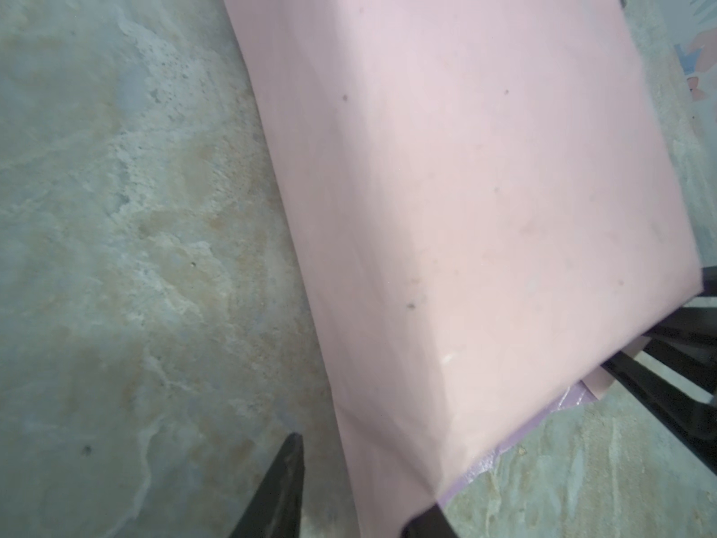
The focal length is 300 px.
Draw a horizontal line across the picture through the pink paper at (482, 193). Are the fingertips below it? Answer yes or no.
Yes.
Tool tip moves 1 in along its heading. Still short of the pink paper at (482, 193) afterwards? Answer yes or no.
no
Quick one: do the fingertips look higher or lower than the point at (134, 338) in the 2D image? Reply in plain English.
The fingertips are lower in the 2D image.
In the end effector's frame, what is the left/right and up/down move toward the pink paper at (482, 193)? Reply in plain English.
Aligning the claw with the pink paper at (482, 193) in the tool frame takes 1.3 in right and 2.8 in up.
